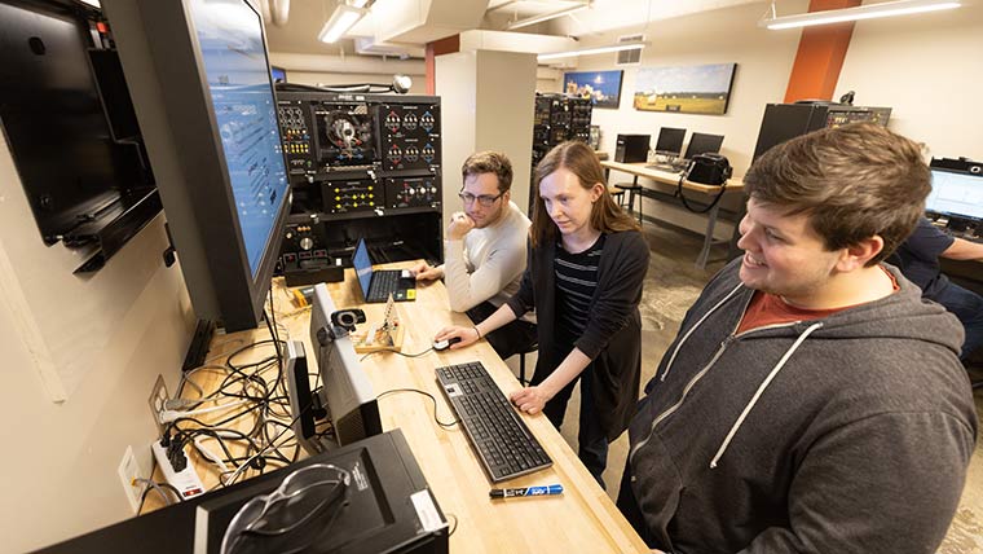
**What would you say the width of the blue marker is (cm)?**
1.6 centimeters

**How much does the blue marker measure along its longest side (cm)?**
15.1 centimeters

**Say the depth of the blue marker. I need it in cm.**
108.7 centimeters

